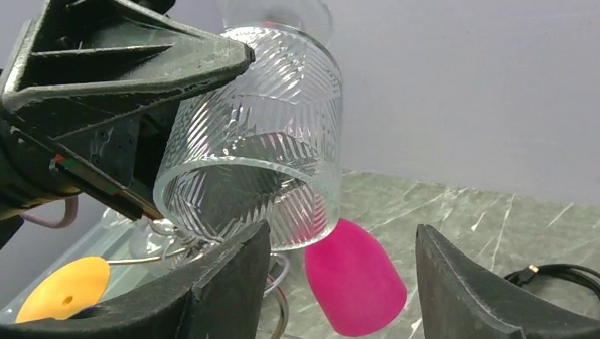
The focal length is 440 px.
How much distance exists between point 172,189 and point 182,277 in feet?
0.24

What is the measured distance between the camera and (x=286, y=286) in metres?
0.76

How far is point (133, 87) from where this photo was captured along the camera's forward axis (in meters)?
0.16

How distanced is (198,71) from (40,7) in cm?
70.9

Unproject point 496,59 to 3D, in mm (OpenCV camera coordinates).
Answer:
(274, -153, 581)

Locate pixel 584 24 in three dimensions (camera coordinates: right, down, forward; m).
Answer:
(0.334, -0.172, 0.476)

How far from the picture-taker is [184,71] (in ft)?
0.53

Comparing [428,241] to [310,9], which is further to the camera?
[310,9]

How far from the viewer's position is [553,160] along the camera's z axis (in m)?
0.61

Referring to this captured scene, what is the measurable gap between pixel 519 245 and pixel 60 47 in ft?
2.03

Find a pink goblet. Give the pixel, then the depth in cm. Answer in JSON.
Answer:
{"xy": [356, 277], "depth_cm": 38.1}

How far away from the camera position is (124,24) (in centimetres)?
19.4

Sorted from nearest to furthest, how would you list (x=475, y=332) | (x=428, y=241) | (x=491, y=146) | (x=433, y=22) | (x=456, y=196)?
(x=475, y=332)
(x=428, y=241)
(x=433, y=22)
(x=491, y=146)
(x=456, y=196)

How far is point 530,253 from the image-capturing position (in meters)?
0.59

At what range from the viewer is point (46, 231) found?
30.16 inches

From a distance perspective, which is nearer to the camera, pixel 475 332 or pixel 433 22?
pixel 475 332

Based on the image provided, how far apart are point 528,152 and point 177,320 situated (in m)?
0.67

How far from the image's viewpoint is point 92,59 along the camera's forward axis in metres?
0.17
